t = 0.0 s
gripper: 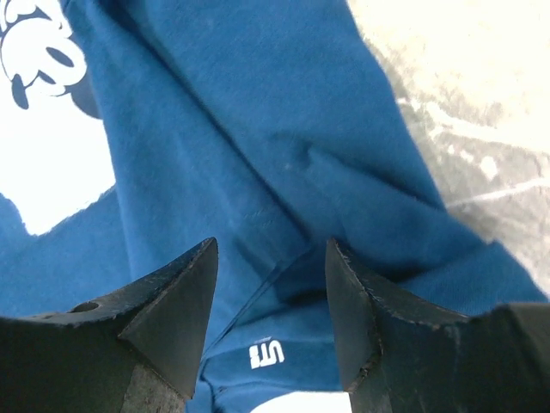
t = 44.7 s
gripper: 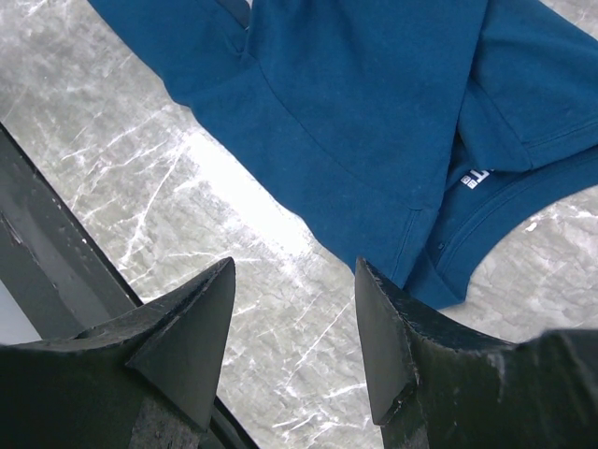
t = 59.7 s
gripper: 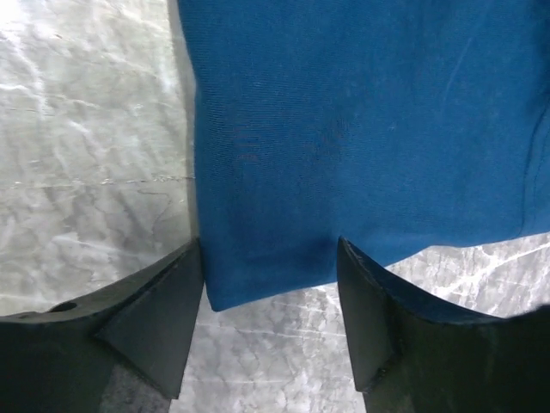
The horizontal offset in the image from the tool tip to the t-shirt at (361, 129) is 4 centimetres right.
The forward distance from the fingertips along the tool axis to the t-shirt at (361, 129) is 4 centimetres.
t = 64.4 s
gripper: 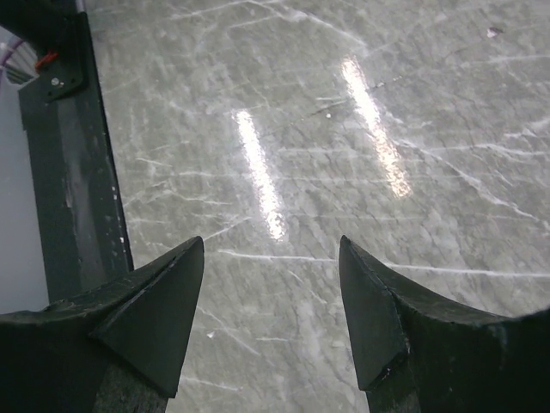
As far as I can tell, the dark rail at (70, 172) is 42 centimetres from the camera.
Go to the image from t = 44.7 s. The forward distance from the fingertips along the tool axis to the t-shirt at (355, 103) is 16 centimetres.
